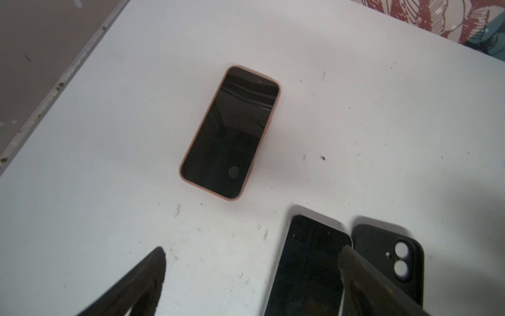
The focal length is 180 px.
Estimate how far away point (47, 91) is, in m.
0.258
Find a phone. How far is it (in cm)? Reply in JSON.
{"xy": [308, 262], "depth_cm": 18.3}
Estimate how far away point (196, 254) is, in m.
0.184
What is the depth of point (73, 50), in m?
0.270
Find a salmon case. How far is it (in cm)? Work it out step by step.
Position in the image: (231, 132)
Edge pixels: (206, 189), (258, 74)
Span in the image = √((258 − 206)² + (189 − 74)²) = 126 px
Real span ≈ 14.7 cm
Distance = focal length × real span / span in the image = 180 × 14.7 / 126 = 21.0 cm
